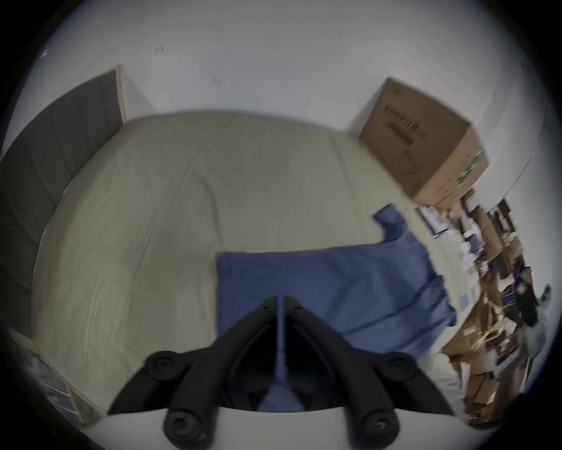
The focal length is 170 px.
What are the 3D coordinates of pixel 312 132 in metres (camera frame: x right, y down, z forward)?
(0.137, -0.410, 0.650)

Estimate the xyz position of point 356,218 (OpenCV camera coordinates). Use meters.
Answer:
(0.202, -0.020, 0.416)

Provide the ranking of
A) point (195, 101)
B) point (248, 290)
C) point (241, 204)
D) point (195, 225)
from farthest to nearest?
point (195, 101), point (241, 204), point (195, 225), point (248, 290)

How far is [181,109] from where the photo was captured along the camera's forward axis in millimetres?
537

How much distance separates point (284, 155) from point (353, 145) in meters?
0.447

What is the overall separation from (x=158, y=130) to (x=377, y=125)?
3.653ft

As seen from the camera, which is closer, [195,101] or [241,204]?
[241,204]

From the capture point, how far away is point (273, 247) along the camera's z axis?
309 millimetres

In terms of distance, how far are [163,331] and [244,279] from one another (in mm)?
164

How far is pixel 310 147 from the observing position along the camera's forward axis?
559mm

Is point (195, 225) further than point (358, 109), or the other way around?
point (358, 109)

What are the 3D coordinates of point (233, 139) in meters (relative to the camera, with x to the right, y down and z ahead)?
(-0.153, -0.274, 0.470)

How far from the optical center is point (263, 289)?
0.257 meters

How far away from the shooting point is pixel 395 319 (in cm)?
27.8

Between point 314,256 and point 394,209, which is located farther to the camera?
point 394,209

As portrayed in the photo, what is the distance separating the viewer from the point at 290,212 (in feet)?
1.195

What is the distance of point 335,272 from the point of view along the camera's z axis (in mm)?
307

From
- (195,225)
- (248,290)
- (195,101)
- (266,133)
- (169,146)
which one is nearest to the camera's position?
(248,290)

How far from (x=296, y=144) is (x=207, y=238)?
44.5cm

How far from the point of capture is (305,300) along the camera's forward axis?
263 mm

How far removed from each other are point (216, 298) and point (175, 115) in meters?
0.712

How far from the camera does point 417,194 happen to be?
1.920 feet

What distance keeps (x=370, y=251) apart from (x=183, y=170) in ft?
1.627
